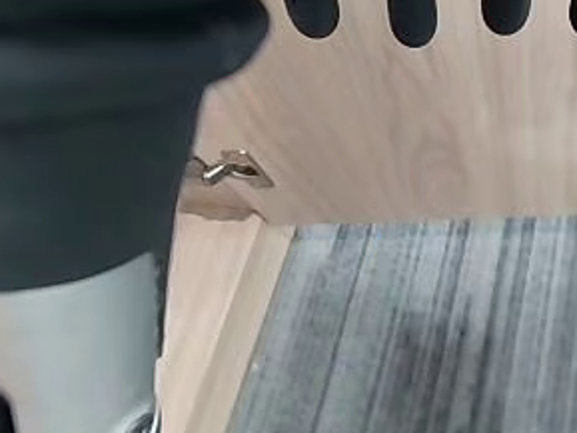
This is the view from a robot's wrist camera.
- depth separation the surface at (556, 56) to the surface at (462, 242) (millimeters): 252
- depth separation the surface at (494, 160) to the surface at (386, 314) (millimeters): 132
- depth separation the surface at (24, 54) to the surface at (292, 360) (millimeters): 543
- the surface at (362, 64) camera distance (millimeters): 358
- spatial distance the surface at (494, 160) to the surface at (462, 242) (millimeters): 149
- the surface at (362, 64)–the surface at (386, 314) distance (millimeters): 285
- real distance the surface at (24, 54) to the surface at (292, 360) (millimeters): 562
